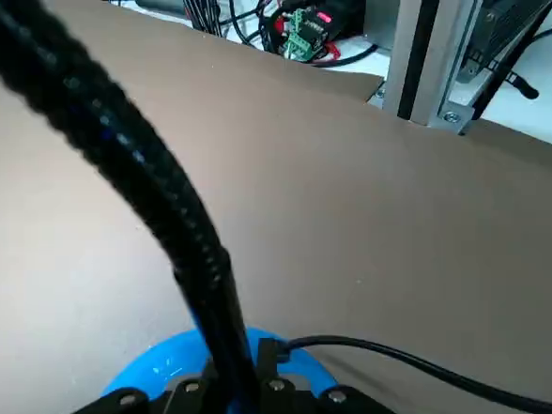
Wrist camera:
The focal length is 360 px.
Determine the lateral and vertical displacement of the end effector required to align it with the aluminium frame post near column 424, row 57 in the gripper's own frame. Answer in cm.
It's 11.1 cm right and 15.5 cm up.
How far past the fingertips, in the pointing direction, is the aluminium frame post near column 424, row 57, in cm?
Estimated 9.9 cm.
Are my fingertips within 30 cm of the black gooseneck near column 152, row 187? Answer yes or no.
Yes.
